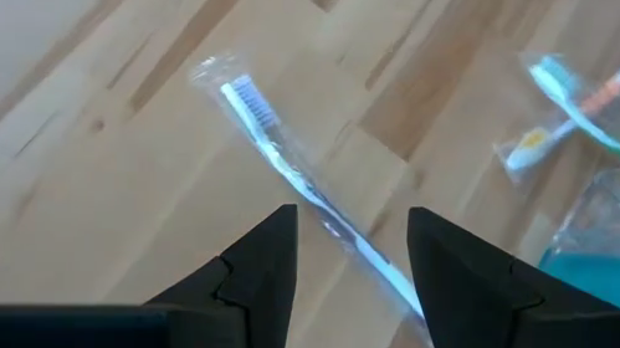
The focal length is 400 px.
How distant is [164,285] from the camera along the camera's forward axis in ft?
0.642

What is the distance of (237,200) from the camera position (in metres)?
0.209

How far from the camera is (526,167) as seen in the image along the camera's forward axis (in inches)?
10.03

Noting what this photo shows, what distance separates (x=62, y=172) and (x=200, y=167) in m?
0.063

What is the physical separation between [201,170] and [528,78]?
0.721 ft

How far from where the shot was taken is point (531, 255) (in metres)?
0.248

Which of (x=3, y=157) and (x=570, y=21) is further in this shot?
(x=570, y=21)

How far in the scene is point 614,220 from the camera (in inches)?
10.45

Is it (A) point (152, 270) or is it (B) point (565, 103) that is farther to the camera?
(B) point (565, 103)

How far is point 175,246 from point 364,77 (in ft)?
0.459

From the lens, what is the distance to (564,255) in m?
0.250

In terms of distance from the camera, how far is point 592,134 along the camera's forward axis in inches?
10.39

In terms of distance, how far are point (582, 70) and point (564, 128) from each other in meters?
0.049

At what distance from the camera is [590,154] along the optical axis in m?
0.270

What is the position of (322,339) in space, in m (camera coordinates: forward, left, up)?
(0.210, -0.006, -0.086)

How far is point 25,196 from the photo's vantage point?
0.610 ft

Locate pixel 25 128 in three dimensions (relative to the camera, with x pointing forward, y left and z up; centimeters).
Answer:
(18.9, 13.5, 2.1)

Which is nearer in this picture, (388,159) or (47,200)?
(47,200)

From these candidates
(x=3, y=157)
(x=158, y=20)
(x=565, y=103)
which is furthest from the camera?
(x=565, y=103)

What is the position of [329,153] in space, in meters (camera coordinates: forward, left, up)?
(0.225, -0.011, 0.012)

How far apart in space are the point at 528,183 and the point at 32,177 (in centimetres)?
27.7

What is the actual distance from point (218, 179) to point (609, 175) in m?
0.261

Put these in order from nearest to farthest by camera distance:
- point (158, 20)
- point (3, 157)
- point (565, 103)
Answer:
point (3, 157) → point (158, 20) → point (565, 103)
